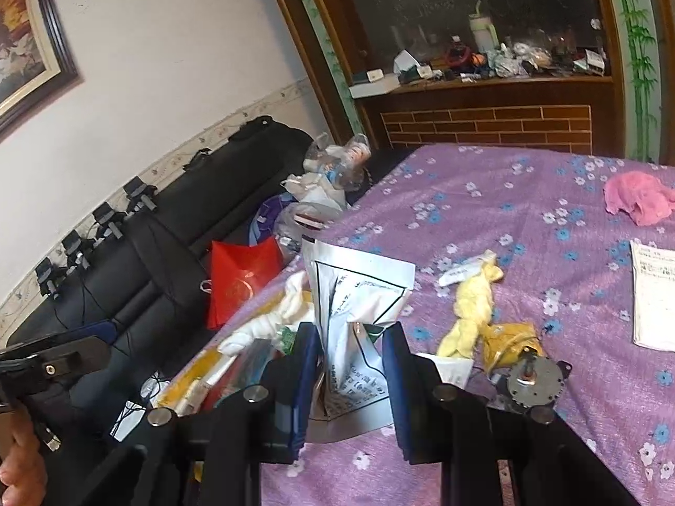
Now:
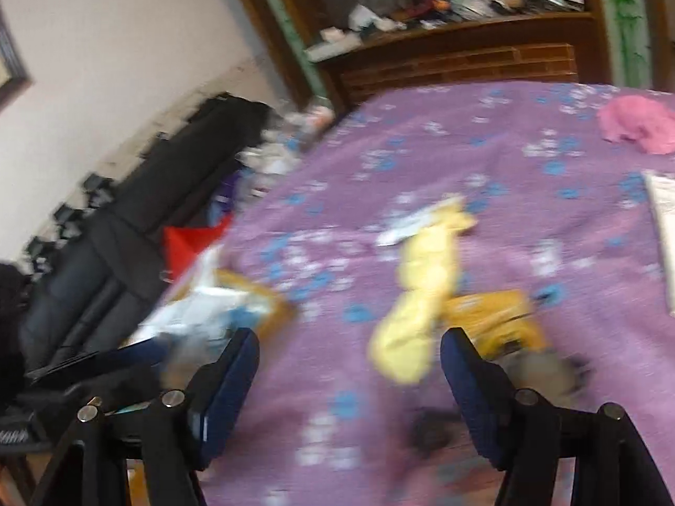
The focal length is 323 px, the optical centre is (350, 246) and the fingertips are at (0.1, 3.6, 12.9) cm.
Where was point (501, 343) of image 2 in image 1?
[516, 355]
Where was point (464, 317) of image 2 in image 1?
[498, 338]
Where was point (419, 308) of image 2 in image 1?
[471, 330]
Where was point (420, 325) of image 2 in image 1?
[472, 342]
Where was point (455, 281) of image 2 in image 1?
[491, 313]
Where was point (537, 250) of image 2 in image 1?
[545, 296]
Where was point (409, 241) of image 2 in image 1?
[461, 285]
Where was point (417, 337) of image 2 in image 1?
[468, 350]
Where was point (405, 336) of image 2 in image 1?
[461, 349]
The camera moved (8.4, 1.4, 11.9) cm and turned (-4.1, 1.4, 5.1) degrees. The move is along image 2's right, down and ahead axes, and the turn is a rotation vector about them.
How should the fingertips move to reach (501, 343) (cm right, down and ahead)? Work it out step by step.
Match in image 1: (516, 355)
Lens distortion: too large to triangulate
Depth by eye ≈ 16.8 cm
Right of the camera ≈ 8.9 cm
Down from the camera ≈ 5.7 cm
From the fingertips = (right, down, depth) − fingertips = (8.9, 5.7, 16.8) − (0.1, 3.6, 12.9) = (8.8, 2.1, 3.9) cm
Would the fingertips close on that exact spot? no
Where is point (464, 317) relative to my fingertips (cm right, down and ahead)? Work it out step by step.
Match in image 1: (498, 338)
Lens distortion: too large to triangulate
Depth by eye ≈ 21.6 cm
Right of the camera ≈ 8.2 cm
Down from the camera ≈ 5.1 cm
From the fingertips = (right, down, depth) − fingertips = (8.2, 5.1, 21.6) − (0.1, 3.6, 12.9) = (8.1, 1.5, 8.7) cm
Would the fingertips close on that exact spot? no
